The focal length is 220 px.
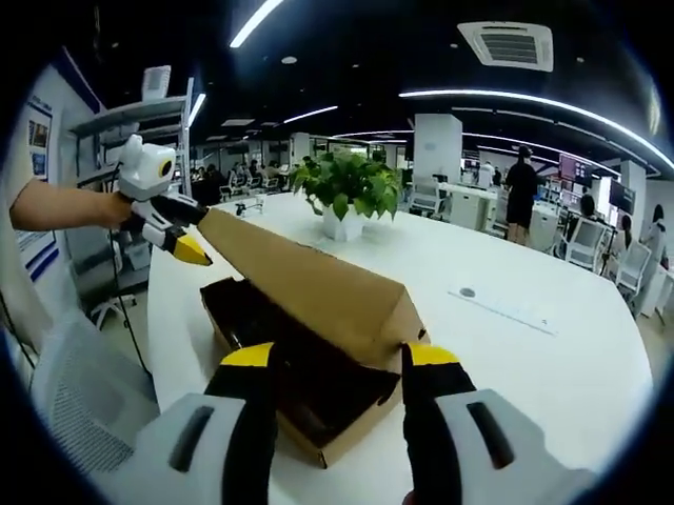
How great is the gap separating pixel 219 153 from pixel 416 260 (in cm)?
681.3

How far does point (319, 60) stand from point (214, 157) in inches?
177.63

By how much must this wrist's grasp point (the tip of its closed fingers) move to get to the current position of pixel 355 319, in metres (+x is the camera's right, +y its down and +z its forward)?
(-0.004, -0.026, -0.039)

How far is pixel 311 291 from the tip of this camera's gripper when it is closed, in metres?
0.047

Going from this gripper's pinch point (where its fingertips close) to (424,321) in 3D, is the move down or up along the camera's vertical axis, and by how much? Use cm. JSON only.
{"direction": "down", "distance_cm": 7.7}

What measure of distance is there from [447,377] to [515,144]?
7.328m

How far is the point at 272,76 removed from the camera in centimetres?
293.7

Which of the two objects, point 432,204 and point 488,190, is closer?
point 432,204

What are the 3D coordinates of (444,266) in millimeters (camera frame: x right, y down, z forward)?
(302, 51, 573)

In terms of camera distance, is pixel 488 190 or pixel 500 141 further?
pixel 500 141

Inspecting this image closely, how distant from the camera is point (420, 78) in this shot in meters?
2.861

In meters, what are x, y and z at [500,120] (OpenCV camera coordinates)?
(4.123, -3.251, 3.763)

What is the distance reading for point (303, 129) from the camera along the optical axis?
19.790 feet

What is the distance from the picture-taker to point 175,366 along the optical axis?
0.778ft

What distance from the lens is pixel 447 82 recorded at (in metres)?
2.759

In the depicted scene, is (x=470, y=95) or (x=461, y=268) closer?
(x=461, y=268)

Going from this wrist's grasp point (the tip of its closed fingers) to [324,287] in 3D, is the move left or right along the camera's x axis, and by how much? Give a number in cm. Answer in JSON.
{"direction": "left", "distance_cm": 1.7}

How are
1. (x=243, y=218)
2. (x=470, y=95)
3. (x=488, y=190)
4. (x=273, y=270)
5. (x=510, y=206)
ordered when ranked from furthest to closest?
(x=488, y=190) > (x=470, y=95) > (x=510, y=206) > (x=243, y=218) > (x=273, y=270)

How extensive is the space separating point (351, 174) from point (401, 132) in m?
5.857

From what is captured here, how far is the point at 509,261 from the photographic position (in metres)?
0.591

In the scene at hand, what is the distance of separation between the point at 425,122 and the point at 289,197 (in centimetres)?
494.8

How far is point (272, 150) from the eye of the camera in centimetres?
606.7

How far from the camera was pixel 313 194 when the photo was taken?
2.270 ft

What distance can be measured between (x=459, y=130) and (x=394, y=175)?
5675 millimetres

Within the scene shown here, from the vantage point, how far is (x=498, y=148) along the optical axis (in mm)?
4719

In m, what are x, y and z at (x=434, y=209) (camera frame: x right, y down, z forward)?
(1.439, -0.578, 3.056)

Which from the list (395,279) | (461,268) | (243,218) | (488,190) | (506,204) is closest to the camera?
(395,279)
